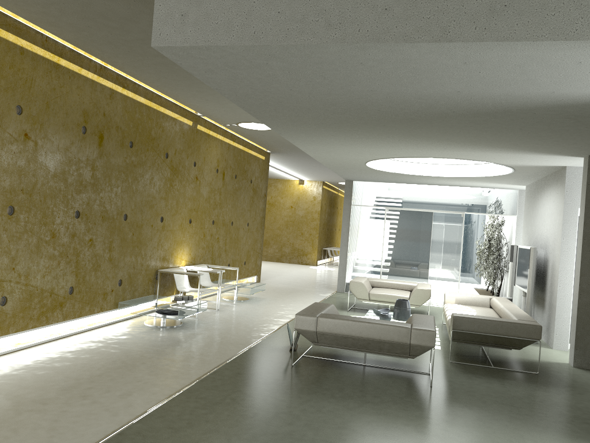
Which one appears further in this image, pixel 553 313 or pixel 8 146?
pixel 553 313

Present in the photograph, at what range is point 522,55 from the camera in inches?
126

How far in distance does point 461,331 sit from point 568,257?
8.11 ft

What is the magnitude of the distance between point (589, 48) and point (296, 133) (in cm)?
396

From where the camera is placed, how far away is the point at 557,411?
471 centimetres

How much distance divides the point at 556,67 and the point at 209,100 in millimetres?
5361

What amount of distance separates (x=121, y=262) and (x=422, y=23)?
17.3 feet

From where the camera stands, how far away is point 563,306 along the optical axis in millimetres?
7488

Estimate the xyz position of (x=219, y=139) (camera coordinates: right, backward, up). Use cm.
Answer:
(-146, -992, 158)

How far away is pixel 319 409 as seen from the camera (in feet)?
14.1

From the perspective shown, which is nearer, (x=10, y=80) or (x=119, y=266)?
(x=10, y=80)

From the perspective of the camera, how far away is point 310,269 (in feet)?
59.8

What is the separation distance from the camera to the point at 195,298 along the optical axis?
9445 mm

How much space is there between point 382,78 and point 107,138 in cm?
399

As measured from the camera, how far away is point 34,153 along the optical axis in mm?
5320

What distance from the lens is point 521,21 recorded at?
2999 millimetres

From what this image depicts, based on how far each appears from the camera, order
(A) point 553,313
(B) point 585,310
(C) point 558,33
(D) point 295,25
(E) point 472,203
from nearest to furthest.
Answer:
(C) point 558,33 → (D) point 295,25 → (B) point 585,310 → (A) point 553,313 → (E) point 472,203

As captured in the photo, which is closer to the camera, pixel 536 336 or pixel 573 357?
pixel 536 336

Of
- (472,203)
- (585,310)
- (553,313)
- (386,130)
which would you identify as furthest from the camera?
(472,203)

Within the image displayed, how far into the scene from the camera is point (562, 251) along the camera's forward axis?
751 centimetres

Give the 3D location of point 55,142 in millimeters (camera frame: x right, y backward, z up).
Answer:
(-2624, -5601, 868)

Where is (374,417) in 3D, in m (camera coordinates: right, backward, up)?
(0.65, -4.19, -1.61)

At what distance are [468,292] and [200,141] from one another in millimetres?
9103
